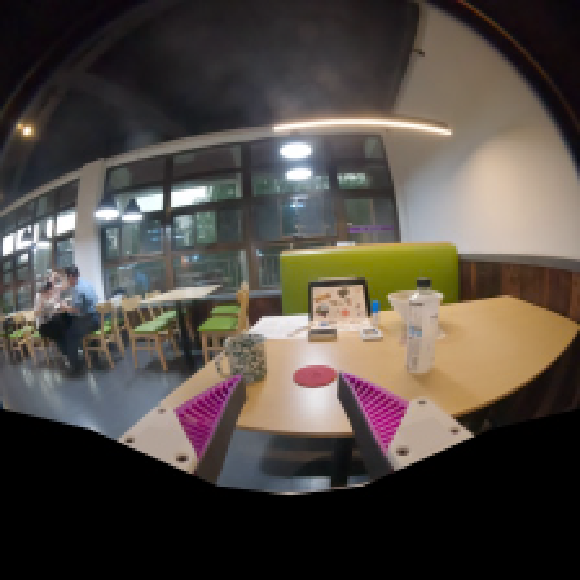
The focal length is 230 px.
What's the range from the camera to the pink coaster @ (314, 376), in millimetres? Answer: 446 millimetres
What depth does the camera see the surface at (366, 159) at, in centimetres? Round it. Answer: 304 centimetres
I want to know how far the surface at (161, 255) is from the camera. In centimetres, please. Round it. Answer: 322 centimetres
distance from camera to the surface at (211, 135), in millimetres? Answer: 2807 millimetres
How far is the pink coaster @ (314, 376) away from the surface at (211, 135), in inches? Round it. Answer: 148 inches
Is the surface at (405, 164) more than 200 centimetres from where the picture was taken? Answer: yes
